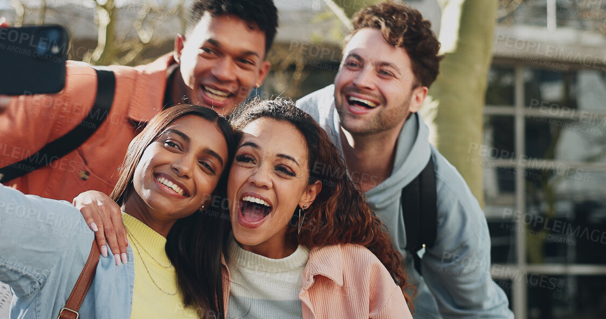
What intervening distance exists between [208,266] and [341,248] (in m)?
0.41

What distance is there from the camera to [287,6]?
34.6 ft

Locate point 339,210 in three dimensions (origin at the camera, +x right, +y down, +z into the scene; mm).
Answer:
(114, 163, 2363)

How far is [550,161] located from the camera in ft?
38.0

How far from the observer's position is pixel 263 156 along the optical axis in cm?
224

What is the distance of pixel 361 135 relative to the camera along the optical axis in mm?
2979

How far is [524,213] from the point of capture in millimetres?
11389

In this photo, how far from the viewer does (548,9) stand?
11592 mm

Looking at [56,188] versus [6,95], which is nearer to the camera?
[6,95]

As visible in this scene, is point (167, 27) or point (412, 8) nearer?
point (412, 8)

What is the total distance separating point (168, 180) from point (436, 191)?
1.23 m

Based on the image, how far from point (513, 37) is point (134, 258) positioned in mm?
9870

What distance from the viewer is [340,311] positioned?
2.17m

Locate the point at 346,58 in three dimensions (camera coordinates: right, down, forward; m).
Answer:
(0.18, -0.41, 3.06)

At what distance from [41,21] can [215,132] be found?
648cm

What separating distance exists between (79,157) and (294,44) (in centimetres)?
746

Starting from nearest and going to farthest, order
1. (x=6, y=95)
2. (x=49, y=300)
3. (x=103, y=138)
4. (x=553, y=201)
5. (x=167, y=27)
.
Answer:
(x=6, y=95) → (x=49, y=300) → (x=103, y=138) → (x=167, y=27) → (x=553, y=201)

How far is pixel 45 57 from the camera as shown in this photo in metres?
1.38

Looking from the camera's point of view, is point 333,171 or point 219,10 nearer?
point 333,171

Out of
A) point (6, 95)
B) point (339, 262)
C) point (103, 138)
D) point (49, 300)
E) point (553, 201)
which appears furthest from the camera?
point (553, 201)

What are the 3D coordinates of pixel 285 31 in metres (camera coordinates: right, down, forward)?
(-0.24, -1.71, 10.20)

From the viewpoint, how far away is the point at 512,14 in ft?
37.1

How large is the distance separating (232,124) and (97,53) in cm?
505
